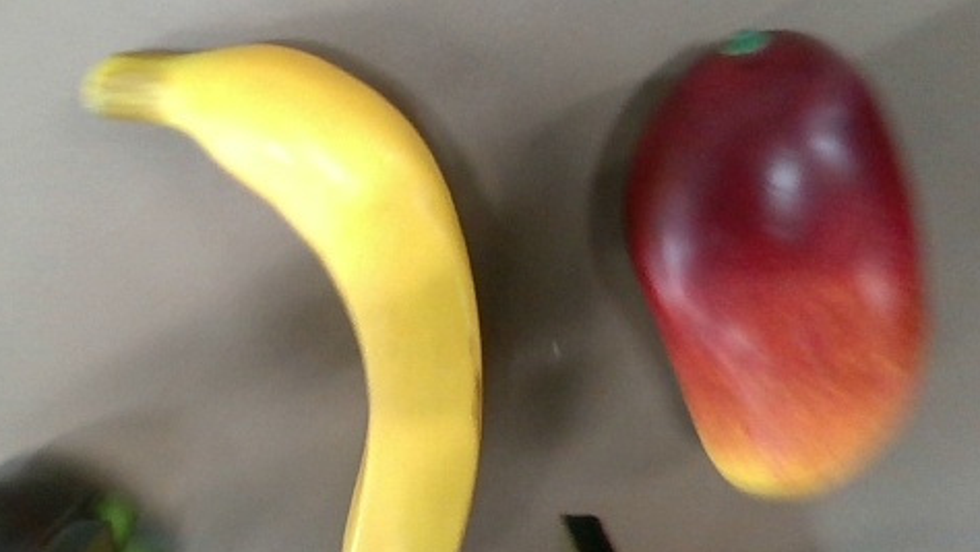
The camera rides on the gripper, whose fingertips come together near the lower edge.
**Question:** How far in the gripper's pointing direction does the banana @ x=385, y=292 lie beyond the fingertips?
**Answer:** 0.038 m more.

